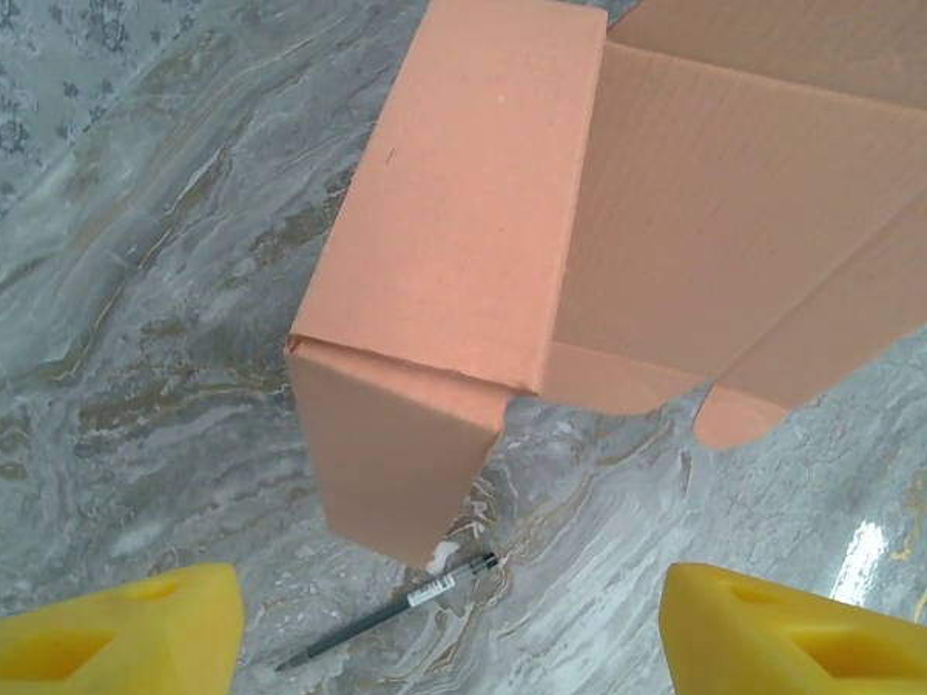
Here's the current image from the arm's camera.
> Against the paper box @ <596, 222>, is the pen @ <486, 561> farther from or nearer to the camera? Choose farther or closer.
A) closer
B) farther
B) farther
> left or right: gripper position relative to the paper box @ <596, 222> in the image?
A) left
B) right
A) left
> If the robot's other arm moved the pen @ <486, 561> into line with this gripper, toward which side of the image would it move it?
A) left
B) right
A) left
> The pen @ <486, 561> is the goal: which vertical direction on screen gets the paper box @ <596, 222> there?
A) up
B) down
B) down
